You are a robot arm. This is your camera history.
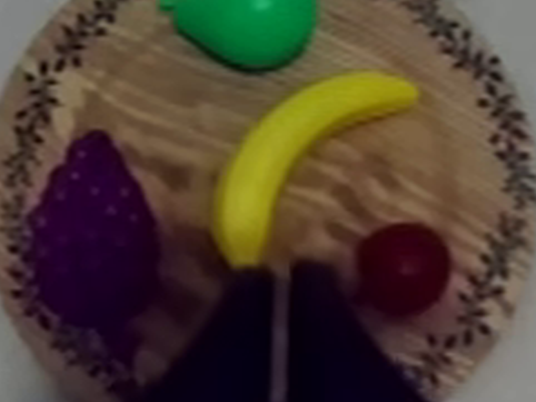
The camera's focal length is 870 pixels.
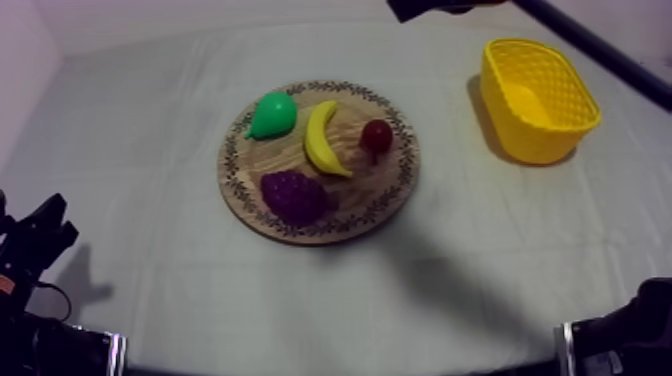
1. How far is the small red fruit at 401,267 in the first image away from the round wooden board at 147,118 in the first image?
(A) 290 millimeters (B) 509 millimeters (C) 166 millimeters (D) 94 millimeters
(C) 166 millimeters
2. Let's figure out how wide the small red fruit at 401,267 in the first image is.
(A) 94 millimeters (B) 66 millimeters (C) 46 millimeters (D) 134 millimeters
(C) 46 millimeters
